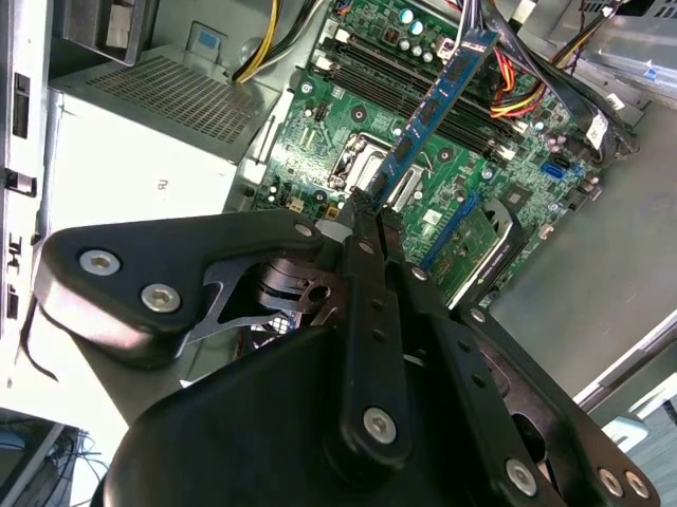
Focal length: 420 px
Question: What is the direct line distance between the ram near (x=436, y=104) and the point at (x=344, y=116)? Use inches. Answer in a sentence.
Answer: The vector from the ram near (x=436, y=104) to the point at (x=344, y=116) has a length of 6.5 inches.

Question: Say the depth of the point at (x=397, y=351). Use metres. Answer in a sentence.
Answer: In camera coordinates, the point at (x=397, y=351) has a depth of 0.082 metres.

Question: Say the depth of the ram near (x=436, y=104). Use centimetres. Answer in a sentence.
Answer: The distance from the camera to the ram near (x=436, y=104) is 15.9 centimetres.

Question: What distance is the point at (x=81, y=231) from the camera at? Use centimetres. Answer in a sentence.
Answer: From the lens, the point at (x=81, y=231) is about 7.5 centimetres away.

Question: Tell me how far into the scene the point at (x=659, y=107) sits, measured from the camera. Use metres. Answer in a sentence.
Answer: From where the picture was taken, the point at (x=659, y=107) is about 0.301 metres away.

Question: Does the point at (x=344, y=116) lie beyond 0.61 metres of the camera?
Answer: no

